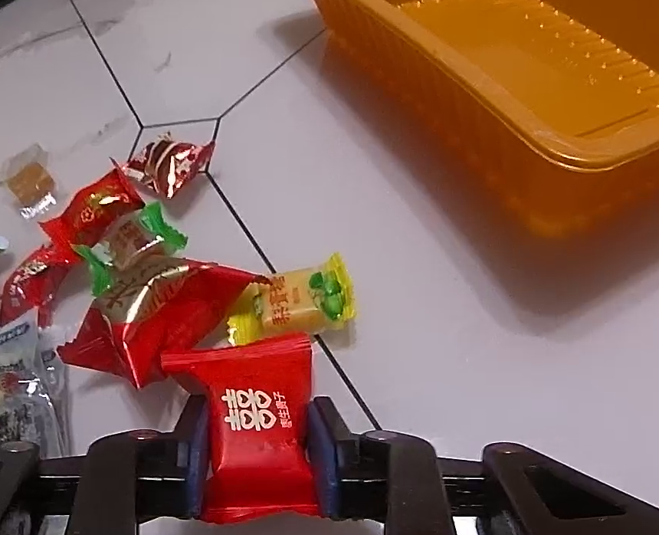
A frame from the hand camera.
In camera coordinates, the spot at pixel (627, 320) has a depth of 8in.
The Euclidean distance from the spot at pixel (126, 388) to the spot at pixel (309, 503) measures 4in.
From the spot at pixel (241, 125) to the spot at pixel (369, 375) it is 6in.
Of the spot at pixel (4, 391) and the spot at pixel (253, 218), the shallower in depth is the spot at pixel (4, 391).
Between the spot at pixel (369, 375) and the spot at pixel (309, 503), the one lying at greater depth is the spot at pixel (369, 375).
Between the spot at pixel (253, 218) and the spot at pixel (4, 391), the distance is 5in.
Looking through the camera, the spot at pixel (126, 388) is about 8in away.
